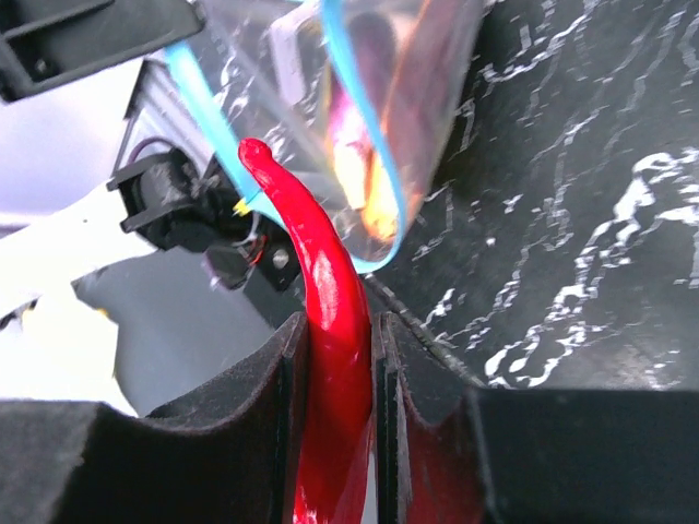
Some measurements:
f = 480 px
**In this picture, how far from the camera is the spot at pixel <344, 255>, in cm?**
From the lens, the spot at pixel <344, 255> is about 13.8 cm away.

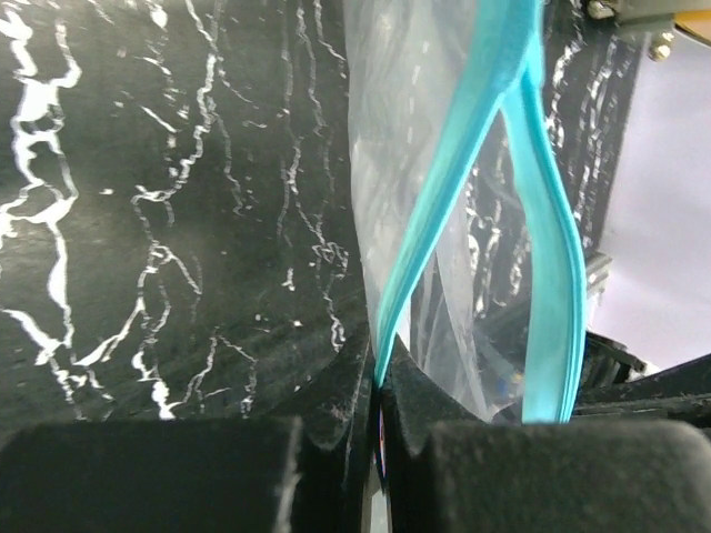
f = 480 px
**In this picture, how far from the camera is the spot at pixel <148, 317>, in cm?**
From the lens, the spot at pixel <148, 317> is about 25.6 cm away.

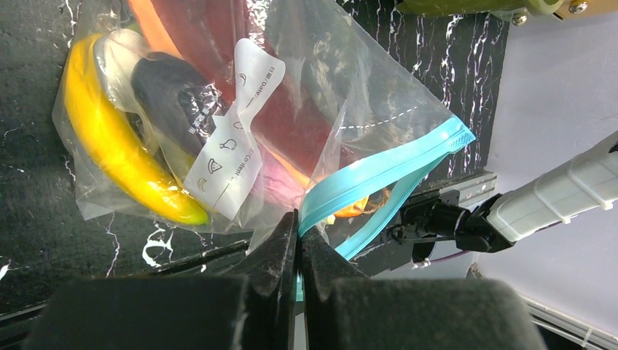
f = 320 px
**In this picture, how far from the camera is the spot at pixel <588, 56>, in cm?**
From the lens, the spot at pixel <588, 56> is about 59.1 cm away.

